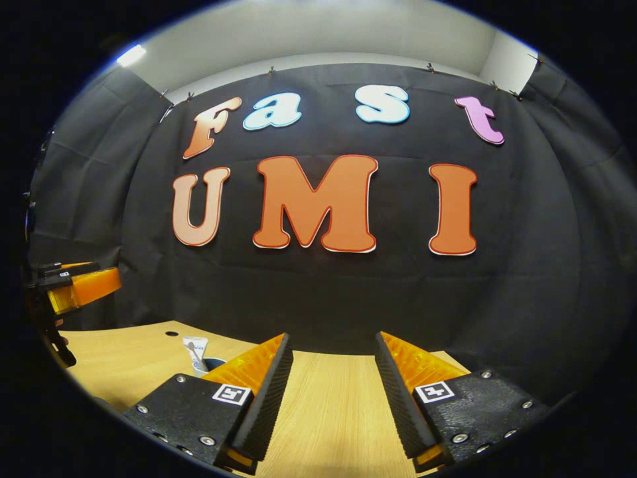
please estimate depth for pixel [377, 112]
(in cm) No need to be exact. Depth: 64 cm.
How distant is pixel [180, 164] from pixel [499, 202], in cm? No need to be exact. Roughly 130 cm in a straight line.
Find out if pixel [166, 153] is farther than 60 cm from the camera yes
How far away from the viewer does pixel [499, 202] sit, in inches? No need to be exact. Its depth is about 21 in.
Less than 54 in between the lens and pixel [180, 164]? yes
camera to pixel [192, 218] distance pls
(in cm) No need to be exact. Maybe 79 cm.
